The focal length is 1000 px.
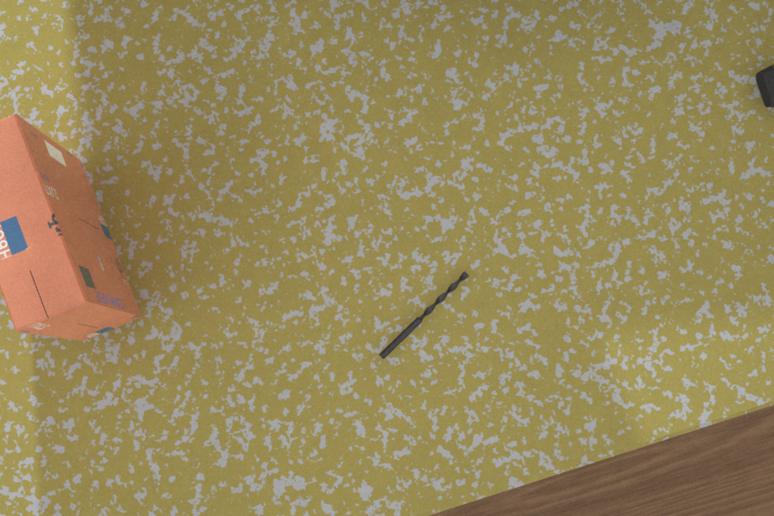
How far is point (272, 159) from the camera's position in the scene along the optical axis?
458 mm

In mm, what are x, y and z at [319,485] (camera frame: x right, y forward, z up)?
(-30, 439, -100)

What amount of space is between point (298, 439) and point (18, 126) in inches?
6.97

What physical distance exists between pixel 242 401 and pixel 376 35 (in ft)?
0.589

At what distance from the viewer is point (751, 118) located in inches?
18.10

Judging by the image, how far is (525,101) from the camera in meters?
0.461

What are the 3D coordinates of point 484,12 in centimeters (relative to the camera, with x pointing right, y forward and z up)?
(4.6, 46.6, 11.5)

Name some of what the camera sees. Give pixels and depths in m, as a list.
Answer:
- box [56, 242]: 0.369 m

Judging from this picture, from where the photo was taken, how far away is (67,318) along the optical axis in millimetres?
382

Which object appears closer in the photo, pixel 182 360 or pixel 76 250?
pixel 76 250

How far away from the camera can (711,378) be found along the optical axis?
0.445 metres

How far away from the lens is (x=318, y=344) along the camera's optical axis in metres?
0.447

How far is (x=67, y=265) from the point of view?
0.368 meters

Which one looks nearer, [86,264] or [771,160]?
[86,264]

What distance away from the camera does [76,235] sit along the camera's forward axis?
0.390 meters

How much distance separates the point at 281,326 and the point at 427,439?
8.2 centimetres

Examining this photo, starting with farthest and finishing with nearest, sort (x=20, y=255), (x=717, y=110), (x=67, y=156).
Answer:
(x=717, y=110) → (x=67, y=156) → (x=20, y=255)

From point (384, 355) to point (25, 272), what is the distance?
6.19 inches
